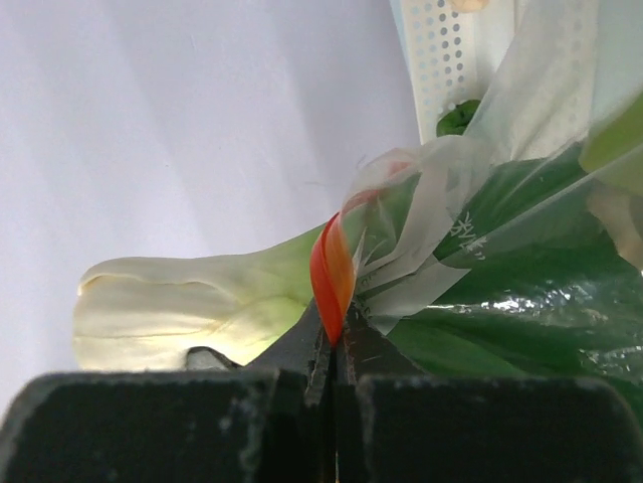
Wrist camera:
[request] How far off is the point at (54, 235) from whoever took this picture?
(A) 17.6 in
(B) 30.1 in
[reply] B
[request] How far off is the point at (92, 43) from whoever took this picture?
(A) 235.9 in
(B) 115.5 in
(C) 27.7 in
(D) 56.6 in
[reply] C
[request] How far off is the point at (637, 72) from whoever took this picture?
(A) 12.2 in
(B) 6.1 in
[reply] A
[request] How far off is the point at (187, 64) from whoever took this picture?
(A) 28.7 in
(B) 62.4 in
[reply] A
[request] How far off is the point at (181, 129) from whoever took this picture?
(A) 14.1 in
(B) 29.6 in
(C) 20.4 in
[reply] B
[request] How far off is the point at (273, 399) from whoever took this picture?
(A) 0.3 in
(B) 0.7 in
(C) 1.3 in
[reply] C
